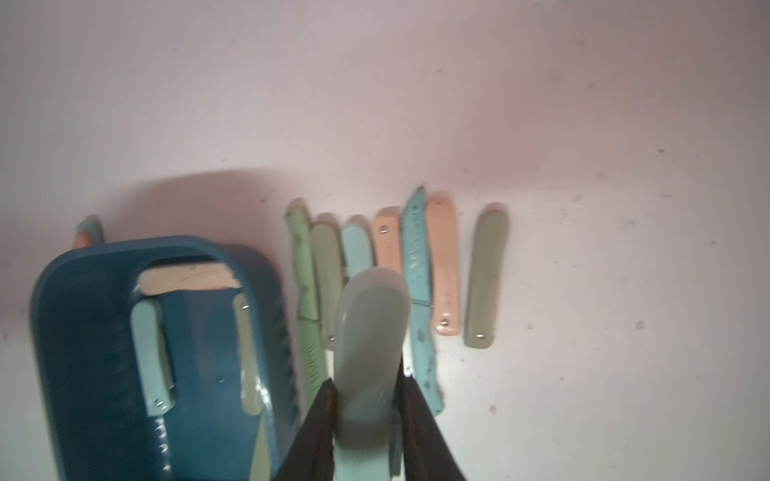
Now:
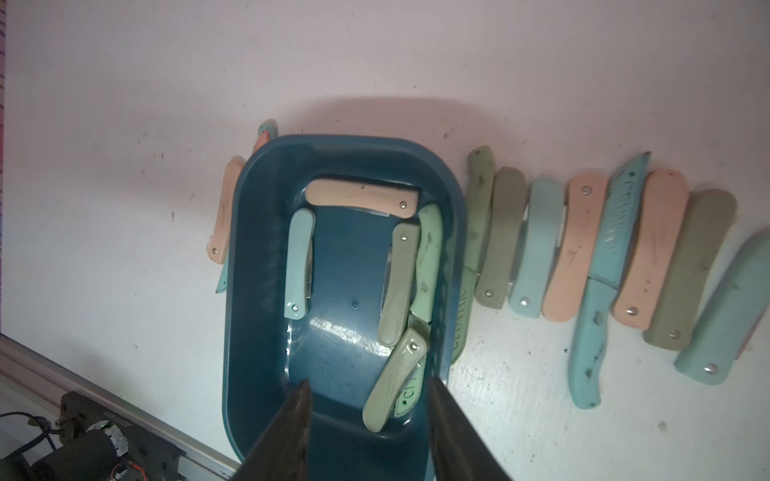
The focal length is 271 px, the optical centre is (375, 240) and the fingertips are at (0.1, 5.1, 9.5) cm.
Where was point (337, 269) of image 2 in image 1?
[194, 350]
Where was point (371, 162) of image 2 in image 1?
[181, 250]
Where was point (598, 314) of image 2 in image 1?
[420, 332]
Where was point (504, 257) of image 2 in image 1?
[334, 303]
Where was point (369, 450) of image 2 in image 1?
out of view
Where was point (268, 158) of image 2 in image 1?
[67, 271]
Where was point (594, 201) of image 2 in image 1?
[392, 237]
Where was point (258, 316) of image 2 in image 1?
[110, 428]
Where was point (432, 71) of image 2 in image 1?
[235, 142]
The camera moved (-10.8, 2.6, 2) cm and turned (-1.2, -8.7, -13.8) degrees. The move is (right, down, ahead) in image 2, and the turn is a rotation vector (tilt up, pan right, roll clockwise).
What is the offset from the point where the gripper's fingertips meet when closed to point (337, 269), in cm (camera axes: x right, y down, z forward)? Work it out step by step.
Match in image 1: (194, 350)
Lens distortion: small
With the camera's turn undone = (194, 350) rotated by (1.2, 8.7, 13.8) degrees = (231, 297)
Parallax in x = 231 − 337 = -106 px
Pixels from centre = 231 − 375 = -144 px
Depth = (focal length × move right − pixels from centre × move ahead) ÷ parallax = (271 × (-10.8) − (-144) × 2) ÷ (-106) = (-2926.8 − (-288)) ÷ (-106) = -2638.8 ÷ (-106) = 24.9 cm
Right of the camera ≈ -3.5 cm
Down from the camera ≈ 2.5 cm
Offset = (right, down, depth) − fingertips = (-3.5, 2.5, 24.9) − (0.1, 5.1, 9.5) = (-3.6, -2.6, 15.4) cm
Is that point where the fingertips would close? no
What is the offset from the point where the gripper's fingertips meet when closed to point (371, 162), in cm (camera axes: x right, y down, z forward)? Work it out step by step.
Match in image 1: (181, 250)
Lens distortion: small
With the camera's turn undone = (181, 250) rotated by (1.2, 8.7, 13.8) degrees = (241, 206)
Parallax in x = 241 − 371 = -130 px
Pixels from centre = 241 − 375 = -134 px
Depth = (focal length × move right − pixels from centre × move ahead) ÷ parallax = (271 × (-10.8) − (-134) × 2) ÷ (-130) = (-2926.8 − (-268)) ÷ (-130) = -2658.8 ÷ (-130) = 20.5 cm
Right of the camera ≈ -0.3 cm
Down from the camera ≈ -5.5 cm
Offset = (right, down, depth) − fingertips = (-0.3, -5.5, 20.5) − (0.1, 5.1, 9.5) = (-0.4, -10.6, 11.0) cm
Is that point where the fingertips would close? no
